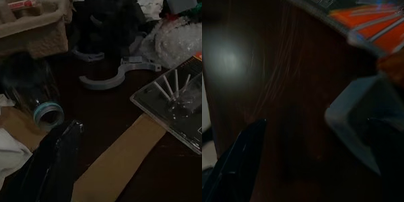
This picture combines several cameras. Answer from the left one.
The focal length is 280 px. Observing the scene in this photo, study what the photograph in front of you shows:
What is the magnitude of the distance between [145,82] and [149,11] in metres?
0.129

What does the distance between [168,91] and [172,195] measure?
0.447 ft

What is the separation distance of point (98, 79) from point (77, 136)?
0.288 metres

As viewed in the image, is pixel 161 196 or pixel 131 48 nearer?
pixel 161 196

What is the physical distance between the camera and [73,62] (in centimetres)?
43.5

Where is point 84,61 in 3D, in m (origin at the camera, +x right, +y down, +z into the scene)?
(-0.025, -0.063, 0.440)

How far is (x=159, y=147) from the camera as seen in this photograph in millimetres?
272

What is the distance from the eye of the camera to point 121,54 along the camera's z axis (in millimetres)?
428

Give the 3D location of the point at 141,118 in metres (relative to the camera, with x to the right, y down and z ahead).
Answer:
(0.045, 0.020, 0.304)

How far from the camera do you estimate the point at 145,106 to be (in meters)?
0.316

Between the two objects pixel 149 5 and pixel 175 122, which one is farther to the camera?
pixel 149 5

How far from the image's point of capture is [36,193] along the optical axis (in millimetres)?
69

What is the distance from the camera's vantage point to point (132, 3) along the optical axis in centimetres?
39.9

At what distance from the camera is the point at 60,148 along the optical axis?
8.7 cm

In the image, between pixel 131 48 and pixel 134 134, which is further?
pixel 131 48

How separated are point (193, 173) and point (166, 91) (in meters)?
0.114

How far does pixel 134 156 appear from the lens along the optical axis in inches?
10.16

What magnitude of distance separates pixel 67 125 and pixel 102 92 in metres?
0.265

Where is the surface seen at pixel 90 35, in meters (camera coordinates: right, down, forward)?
(-0.015, -0.101, 0.429)

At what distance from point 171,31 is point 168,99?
14.5 centimetres

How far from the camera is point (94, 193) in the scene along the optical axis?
22.5 cm
